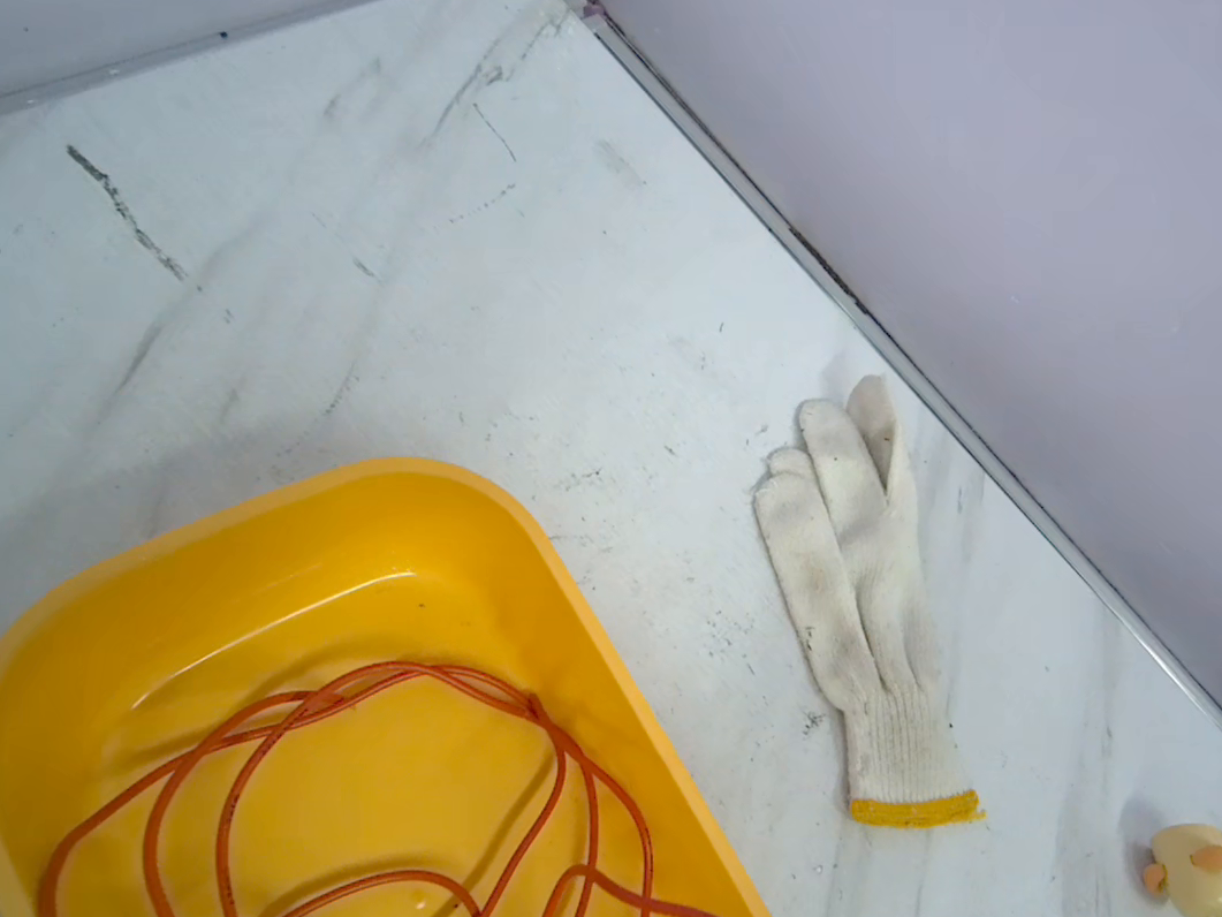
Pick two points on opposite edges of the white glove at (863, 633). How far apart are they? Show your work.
Physical span ≈ 20.3 cm
Edge pixels: (815, 401), (903, 826)
Apparent span = √((903 - 815)² + (826 - 401)²) = 434 px
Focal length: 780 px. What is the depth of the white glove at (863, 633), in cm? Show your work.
Depth = focal length × physical span / apparent span = 780 × 20.3 / 434 = 36.5 cm
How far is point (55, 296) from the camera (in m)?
0.30
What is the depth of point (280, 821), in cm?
26.1
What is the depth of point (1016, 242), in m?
0.44
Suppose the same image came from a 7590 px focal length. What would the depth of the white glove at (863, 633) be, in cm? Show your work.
Depth = focal length × physical span / apparent span = 7590 × 20.3 / 434 = 355.0 cm
